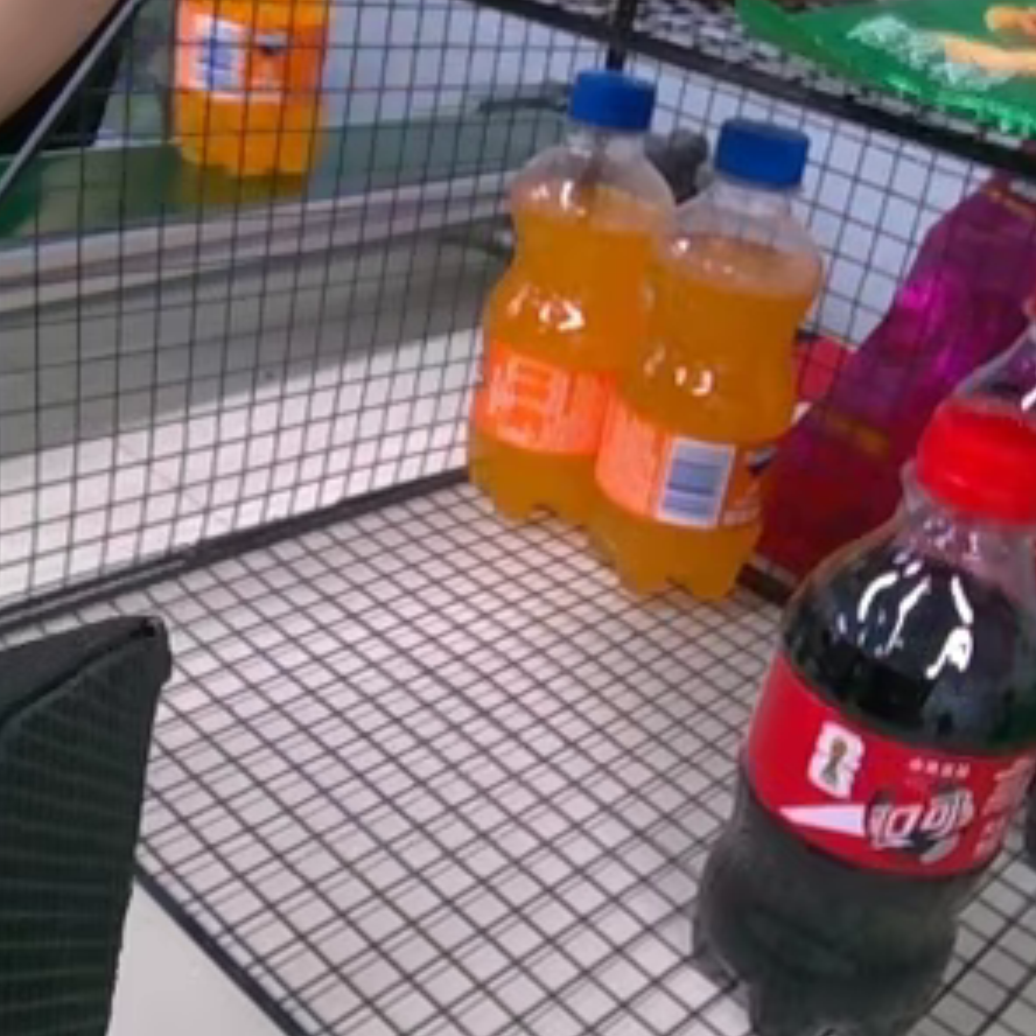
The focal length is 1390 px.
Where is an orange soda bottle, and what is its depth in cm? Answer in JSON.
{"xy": [708, 400], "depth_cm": 43.9}
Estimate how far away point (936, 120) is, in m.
0.230
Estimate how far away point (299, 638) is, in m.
0.431
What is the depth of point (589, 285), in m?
0.467
